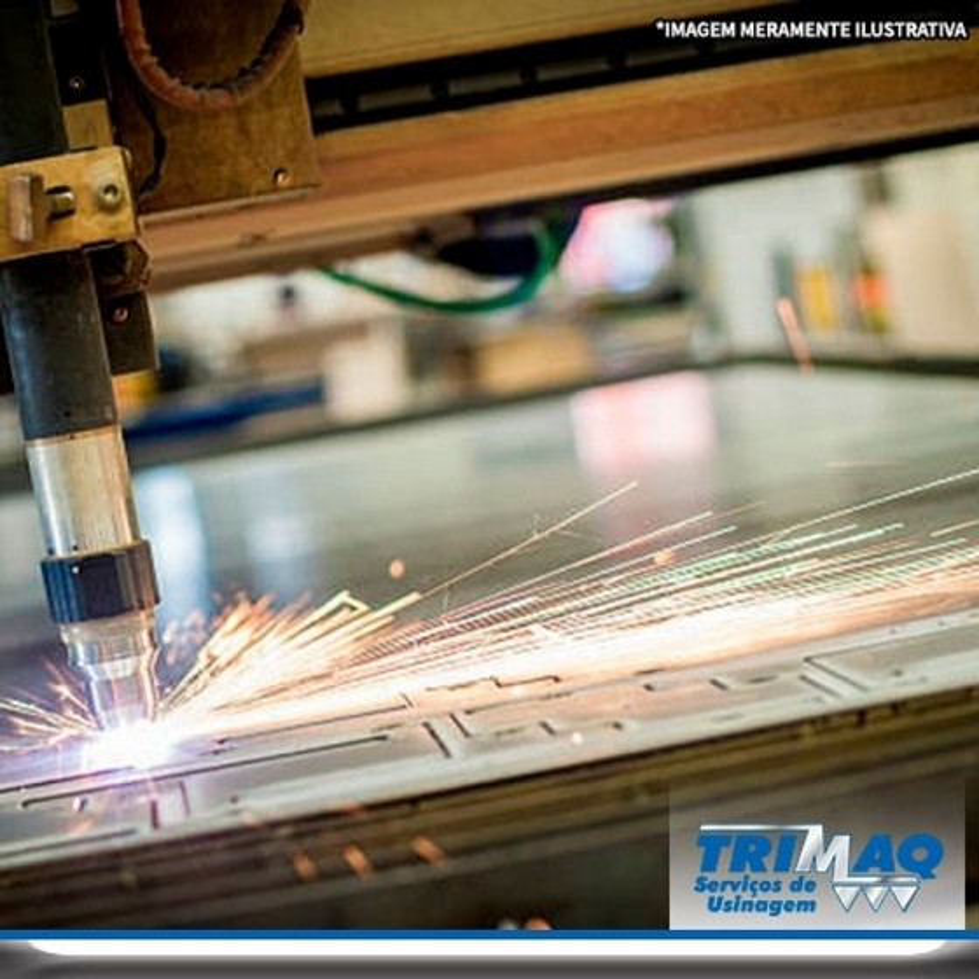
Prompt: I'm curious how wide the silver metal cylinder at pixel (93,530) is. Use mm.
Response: 44 mm

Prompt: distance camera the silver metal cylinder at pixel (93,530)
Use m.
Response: 1.199 m

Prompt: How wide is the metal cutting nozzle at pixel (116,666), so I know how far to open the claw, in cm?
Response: 3.7 cm

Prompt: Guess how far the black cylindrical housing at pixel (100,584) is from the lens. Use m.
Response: 1.201 m

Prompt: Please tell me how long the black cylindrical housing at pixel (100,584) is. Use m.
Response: 0.052 m

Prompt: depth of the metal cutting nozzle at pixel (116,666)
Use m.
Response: 1.259 m

